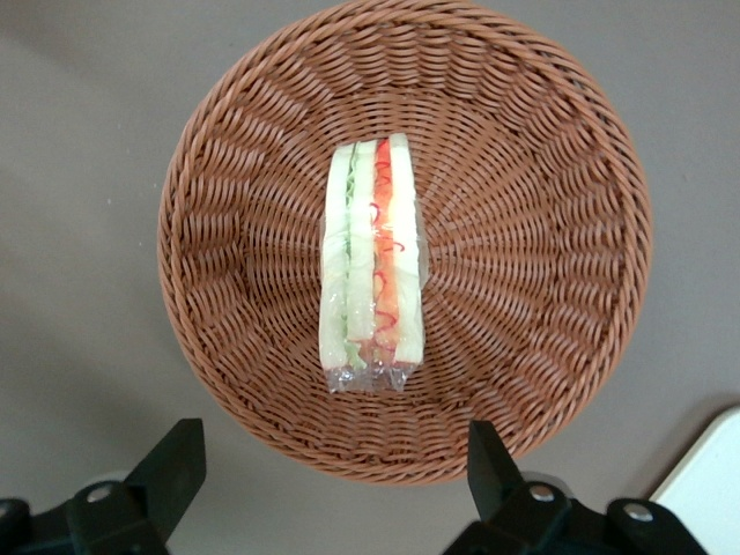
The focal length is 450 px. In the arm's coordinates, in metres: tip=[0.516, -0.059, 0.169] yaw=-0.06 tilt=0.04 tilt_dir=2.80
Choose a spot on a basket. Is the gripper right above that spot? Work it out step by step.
Basket: pixel (533, 193)
Spot straight below the gripper: (348, 386)
Gap right in the picture ≈ 0.115 m
Gap up in the picture ≈ 0.088 m
Picture right, in the arm's axes = (cos(yaw), sin(yaw)) = (cos(-0.06), sin(-0.06)) = (0.998, -0.060)
Picture up, in the arm's axes = (-sin(yaw), cos(yaw)) = (0.060, 0.998)
Move = gap right × picture right + gap up × picture up = 0.115 × (0.998, -0.060) + 0.088 × (0.060, 0.998) = (0.120, 0.081) m
Goal = tip + move = (0.516, -0.059) + (0.120, 0.081) = (0.636, 0.022) m
Distance to move = √(0.120² + 0.081²) = 0.145 m
Lined up (within 0.02 m)? 0.145 ≥ 0.02, so no
